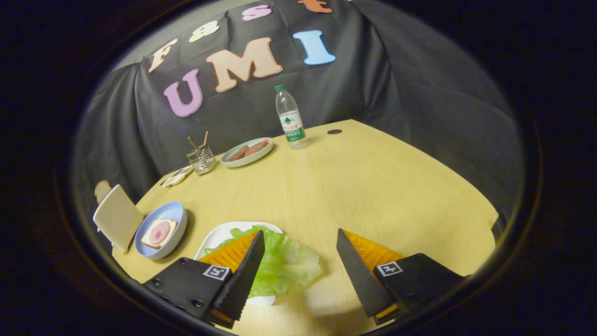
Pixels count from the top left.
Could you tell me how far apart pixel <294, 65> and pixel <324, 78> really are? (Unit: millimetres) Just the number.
176
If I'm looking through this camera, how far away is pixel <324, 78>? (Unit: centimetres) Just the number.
62.9
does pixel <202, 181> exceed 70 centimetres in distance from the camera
no
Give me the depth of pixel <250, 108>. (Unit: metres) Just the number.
0.716
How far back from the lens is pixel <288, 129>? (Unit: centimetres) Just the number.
44.5
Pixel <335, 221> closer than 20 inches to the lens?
yes
